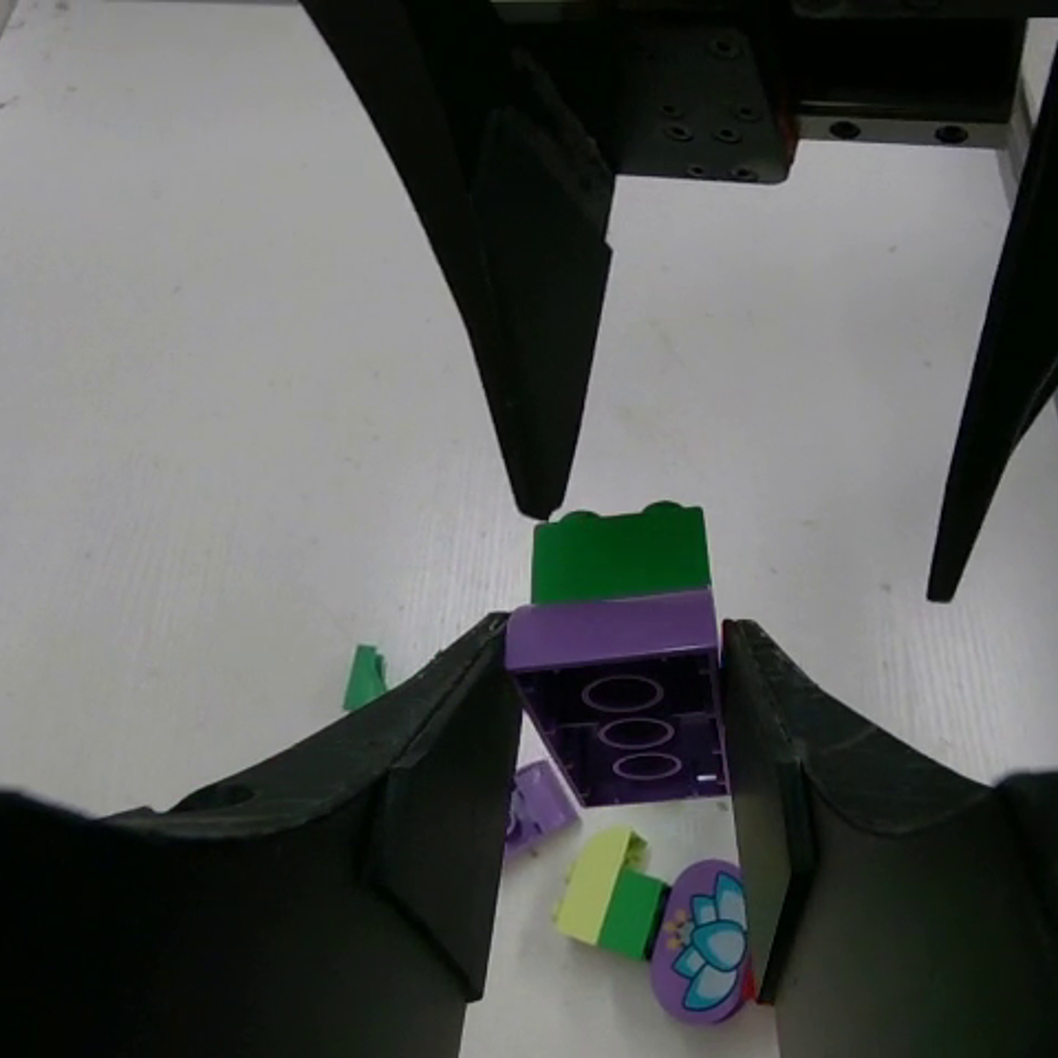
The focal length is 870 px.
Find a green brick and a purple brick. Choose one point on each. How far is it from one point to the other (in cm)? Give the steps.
Green brick: pixel (620, 552), depth ~ 15.1 cm
Purple brick: pixel (613, 710), depth ~ 14.4 cm
Difference across the image ~ 2.6 cm
Depth difference = 15.1 - 14.4 = 0.7 cm
Distance = sqrt(difference across the image**2 + depth difference**2) = sqrt(2.6**2 + 0.7**2) = 2.7 cm
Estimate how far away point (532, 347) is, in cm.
15.9
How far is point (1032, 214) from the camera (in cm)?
10.9
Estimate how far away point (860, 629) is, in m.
0.445
